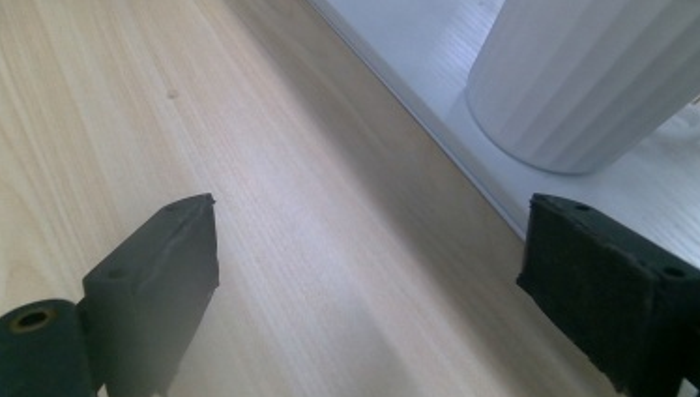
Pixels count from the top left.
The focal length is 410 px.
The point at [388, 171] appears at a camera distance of 19.6 centimetres.
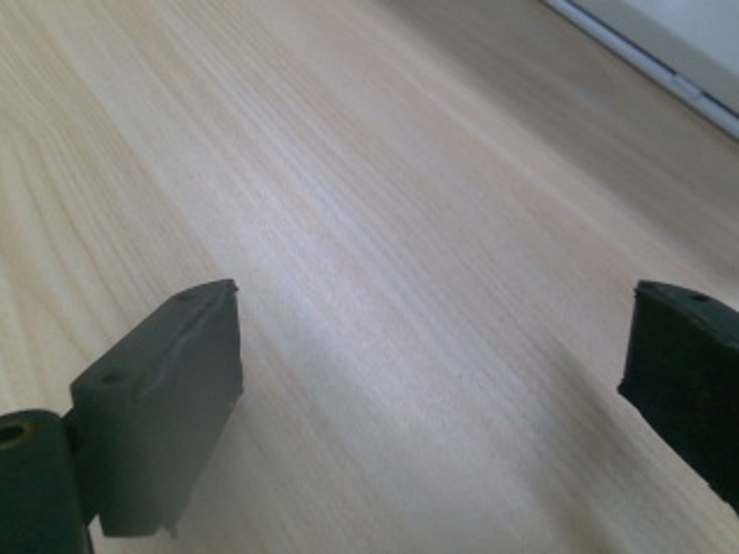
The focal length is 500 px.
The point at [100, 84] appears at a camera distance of 15.3 centimetres.
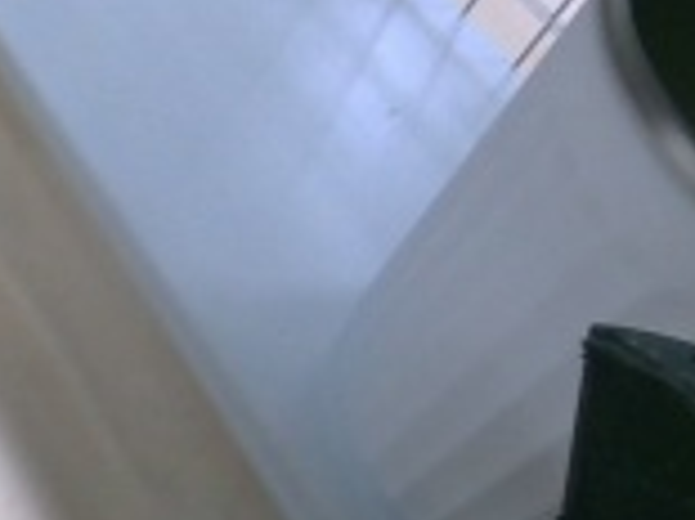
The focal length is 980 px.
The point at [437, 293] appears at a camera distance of 18.0 centimetres.
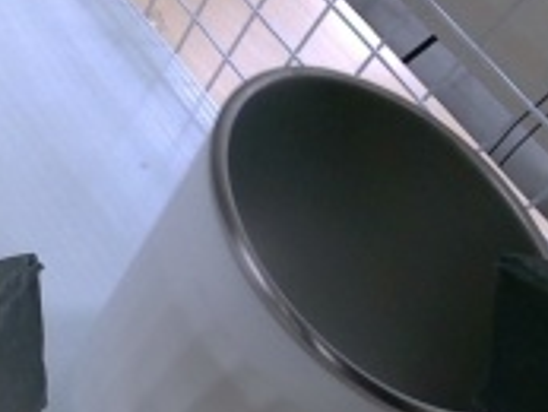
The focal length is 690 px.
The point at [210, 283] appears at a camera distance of 12.0 centimetres.
